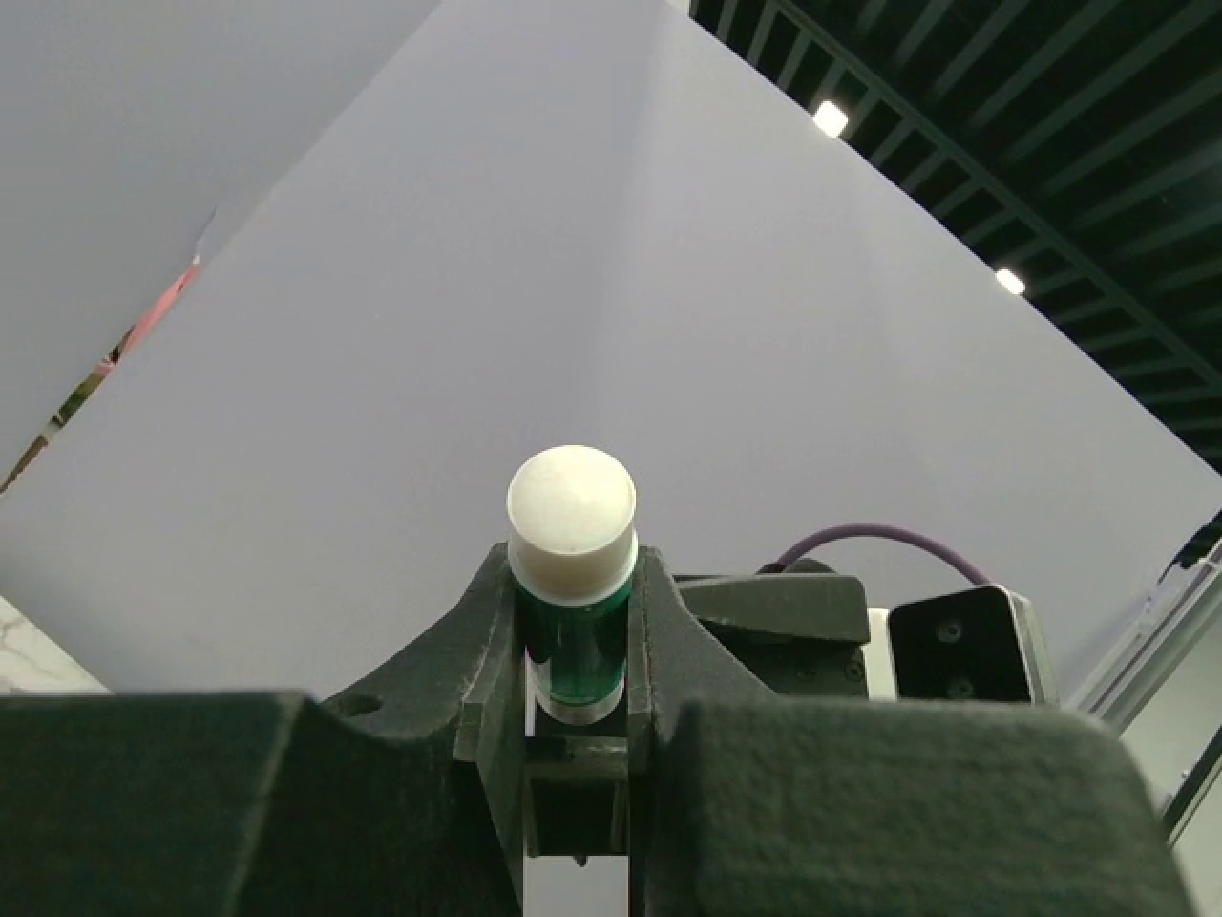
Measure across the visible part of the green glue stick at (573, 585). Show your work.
True size ≈ 1.7 cm
Edge pixels: (519, 587), (631, 583)
Apparent size = √((631 − 519)² + (587 − 583)²) = 112 px
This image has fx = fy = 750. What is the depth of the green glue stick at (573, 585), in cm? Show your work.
Depth = focal length × true size ÷ apparent size = 750 × 1.7 ÷ 112 = 11.4 cm
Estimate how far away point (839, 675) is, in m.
0.23
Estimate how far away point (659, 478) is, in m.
0.80
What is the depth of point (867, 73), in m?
2.38
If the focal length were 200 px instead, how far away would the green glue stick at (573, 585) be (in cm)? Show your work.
Depth = focal length × true size ÷ apparent size = 200 × 1.7 ÷ 112 = 3.0 cm
